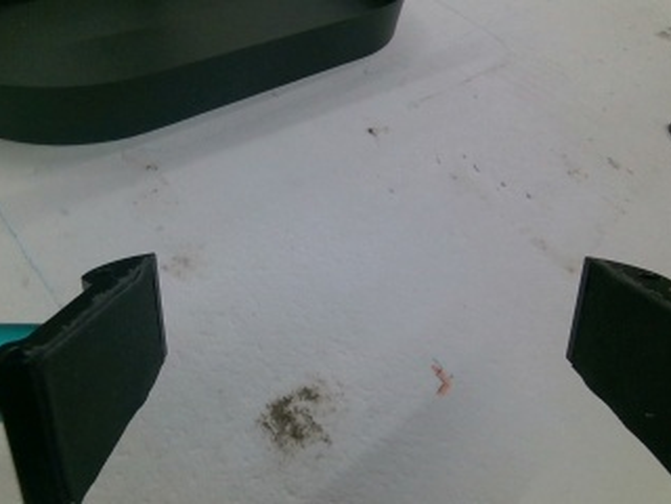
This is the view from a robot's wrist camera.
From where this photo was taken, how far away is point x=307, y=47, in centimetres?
approximately 25 cm
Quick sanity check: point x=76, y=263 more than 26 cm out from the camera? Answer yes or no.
no
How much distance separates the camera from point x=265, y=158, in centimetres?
approximately 22 cm
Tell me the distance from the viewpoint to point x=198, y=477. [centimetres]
approximately 13 cm
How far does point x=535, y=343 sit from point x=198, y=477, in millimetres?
approximately 135 mm
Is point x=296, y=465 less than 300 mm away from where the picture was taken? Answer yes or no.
yes
